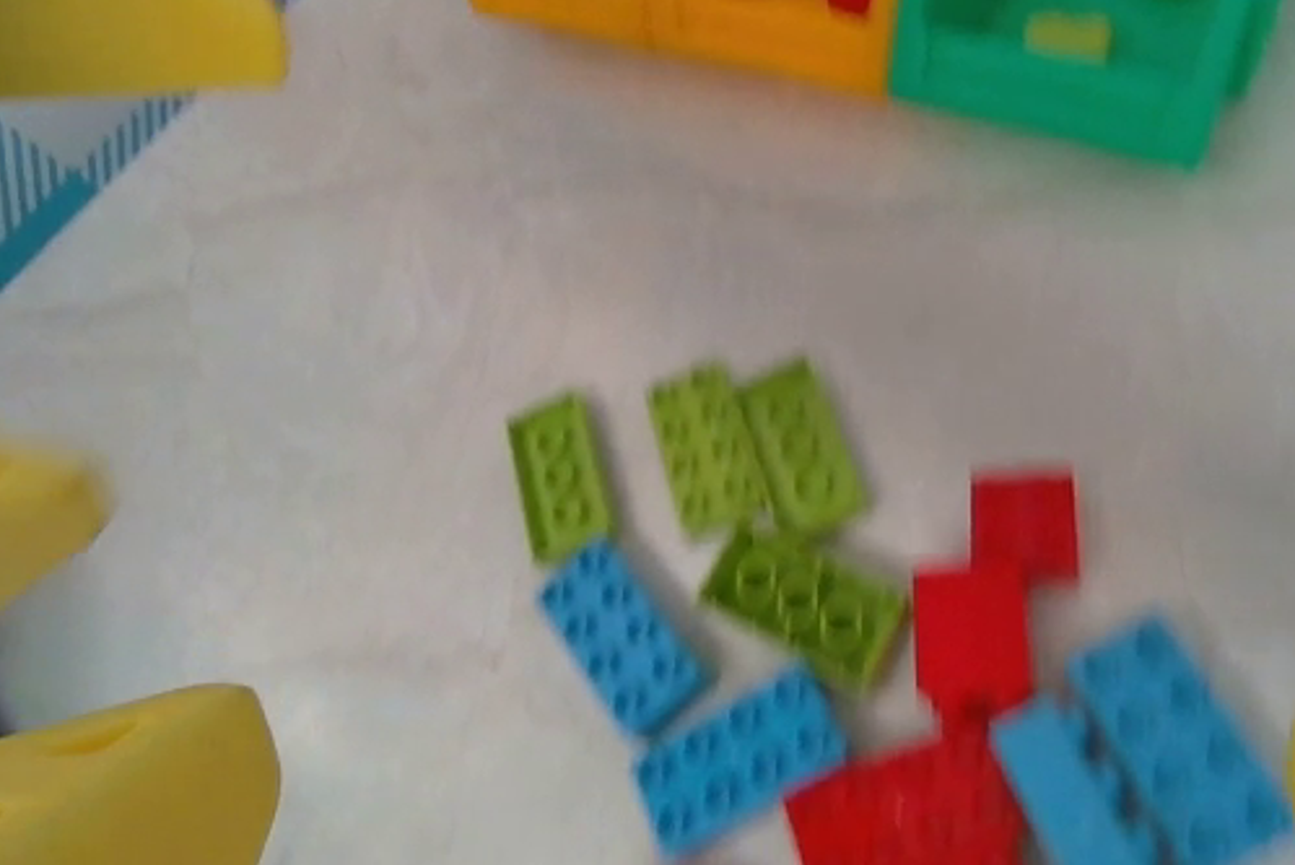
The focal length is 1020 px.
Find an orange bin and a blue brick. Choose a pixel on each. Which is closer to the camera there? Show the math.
Orange bin: at (748, 27), depth ~ 42.6 cm
Blue brick: at (712, 775), depth ~ 30.4 cm
Comparison: 30.4 < 42.6
Closer to the camera: blue brick
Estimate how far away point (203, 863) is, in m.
0.083
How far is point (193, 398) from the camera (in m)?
0.485
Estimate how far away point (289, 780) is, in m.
0.370
